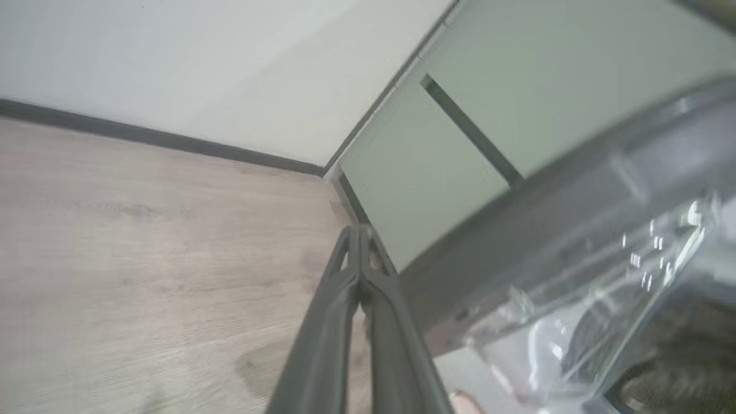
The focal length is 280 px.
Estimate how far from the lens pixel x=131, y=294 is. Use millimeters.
469 millimetres, roughly.

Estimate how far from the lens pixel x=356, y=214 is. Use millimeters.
1031 millimetres, roughly.

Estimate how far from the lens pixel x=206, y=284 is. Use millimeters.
558 millimetres, roughly.

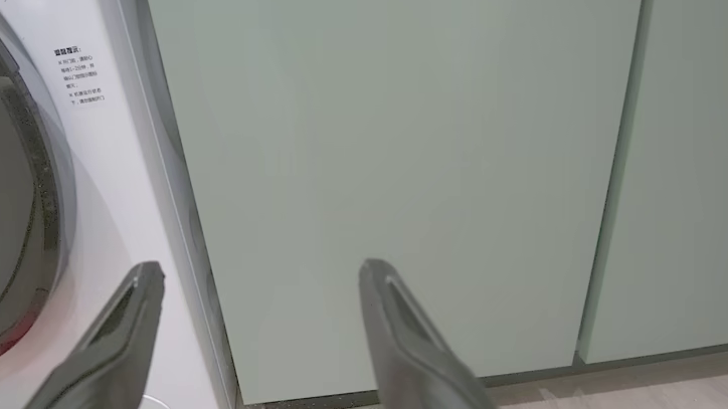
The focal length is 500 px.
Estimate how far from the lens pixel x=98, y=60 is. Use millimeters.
387 millimetres, roughly.

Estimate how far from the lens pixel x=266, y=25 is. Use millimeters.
420 millimetres, roughly.

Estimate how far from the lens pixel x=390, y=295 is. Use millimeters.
98 millimetres, roughly.

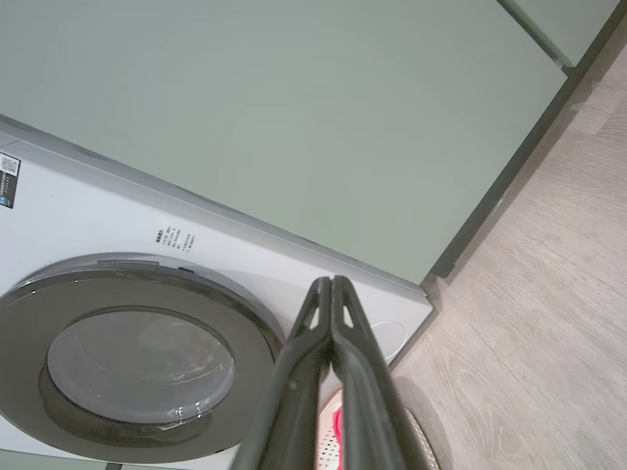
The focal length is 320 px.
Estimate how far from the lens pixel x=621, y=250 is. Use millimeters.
406 millimetres, roughly.

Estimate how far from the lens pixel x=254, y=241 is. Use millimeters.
500 millimetres, roughly.

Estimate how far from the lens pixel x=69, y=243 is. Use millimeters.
449 millimetres, roughly.

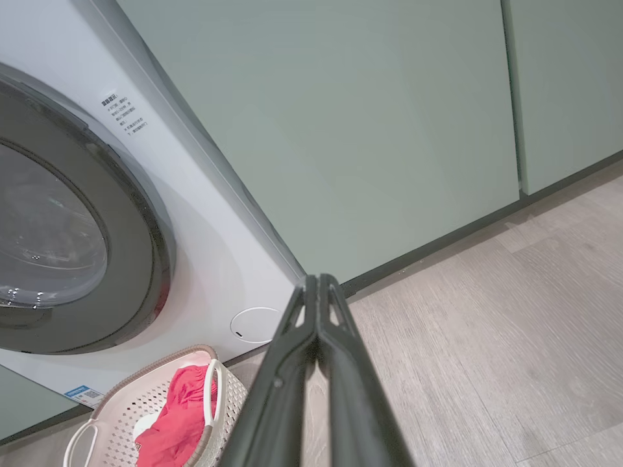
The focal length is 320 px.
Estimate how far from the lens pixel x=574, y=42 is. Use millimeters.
454 millimetres, roughly.

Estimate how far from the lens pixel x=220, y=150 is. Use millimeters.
473 millimetres, roughly.

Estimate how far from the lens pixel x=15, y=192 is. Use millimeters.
464 millimetres, roughly.

